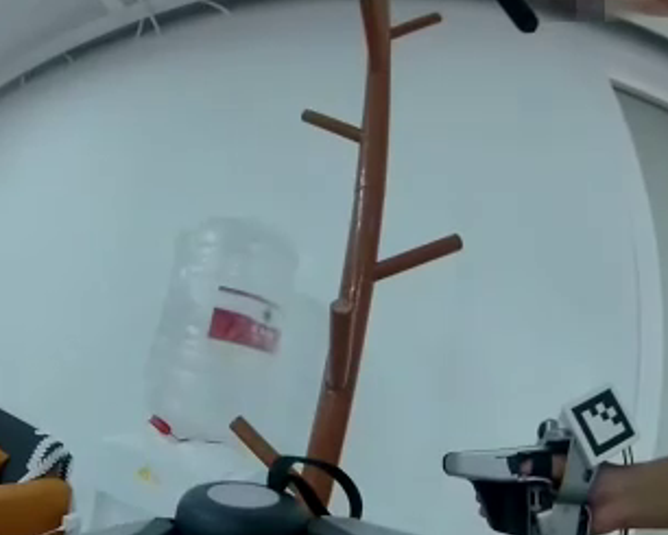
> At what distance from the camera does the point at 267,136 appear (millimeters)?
1150 mm
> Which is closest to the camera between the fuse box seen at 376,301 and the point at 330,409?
Not in the image
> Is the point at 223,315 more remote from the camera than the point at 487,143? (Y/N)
N
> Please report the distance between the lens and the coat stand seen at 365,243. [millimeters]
344 mm
